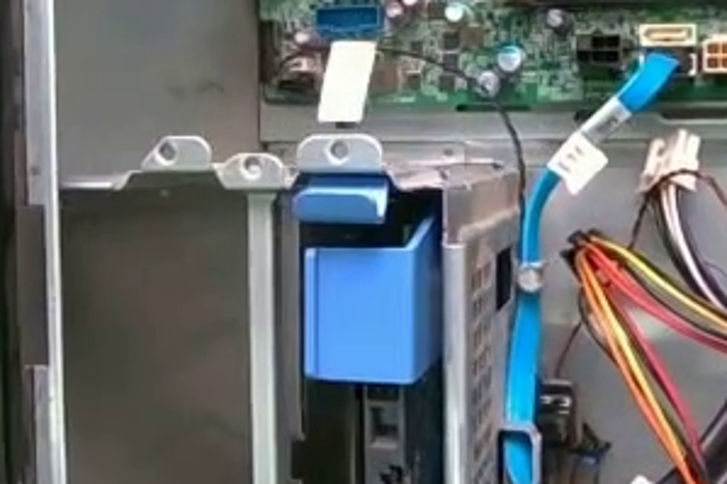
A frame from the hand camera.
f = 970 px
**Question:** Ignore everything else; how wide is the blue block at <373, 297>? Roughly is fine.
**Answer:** approx. 28 millimeters

